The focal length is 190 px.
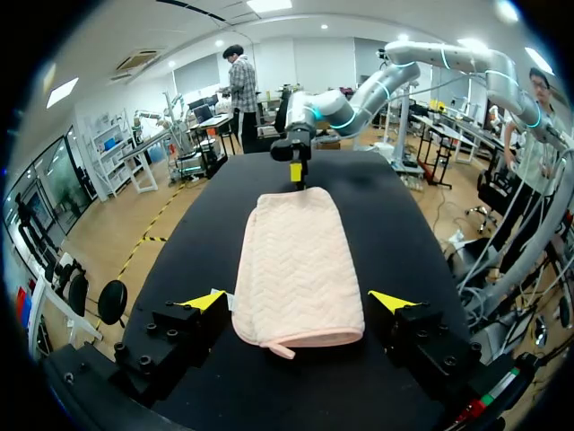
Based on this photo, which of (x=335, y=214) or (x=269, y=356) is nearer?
(x=269, y=356)

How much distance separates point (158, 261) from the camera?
14.30 inches

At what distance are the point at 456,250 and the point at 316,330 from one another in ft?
3.611

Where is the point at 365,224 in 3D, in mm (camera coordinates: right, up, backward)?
(161, -5, -414)

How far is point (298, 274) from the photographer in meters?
0.297

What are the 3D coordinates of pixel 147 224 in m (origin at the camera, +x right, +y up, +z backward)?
(-1.634, -0.026, -1.650)

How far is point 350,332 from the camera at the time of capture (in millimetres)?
211

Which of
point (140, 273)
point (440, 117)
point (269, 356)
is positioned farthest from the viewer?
point (440, 117)

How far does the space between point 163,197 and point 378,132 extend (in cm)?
383.9

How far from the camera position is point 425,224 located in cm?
40.0

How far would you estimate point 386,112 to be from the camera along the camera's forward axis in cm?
261.8

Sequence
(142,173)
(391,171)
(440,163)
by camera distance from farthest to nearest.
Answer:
(142,173), (440,163), (391,171)

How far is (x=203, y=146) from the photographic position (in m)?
2.232

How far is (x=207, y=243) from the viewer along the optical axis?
1.318 ft

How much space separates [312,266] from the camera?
30.7cm

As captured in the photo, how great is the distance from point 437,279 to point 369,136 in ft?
11.049

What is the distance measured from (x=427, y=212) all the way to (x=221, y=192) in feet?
5.631

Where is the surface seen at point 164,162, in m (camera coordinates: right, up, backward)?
(-2.702, 1.257, -3.131)

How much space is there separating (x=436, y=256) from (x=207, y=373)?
1.600 feet

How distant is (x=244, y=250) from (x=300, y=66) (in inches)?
185.01

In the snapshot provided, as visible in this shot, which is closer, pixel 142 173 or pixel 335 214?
pixel 335 214

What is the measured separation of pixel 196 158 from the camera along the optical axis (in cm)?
211.8
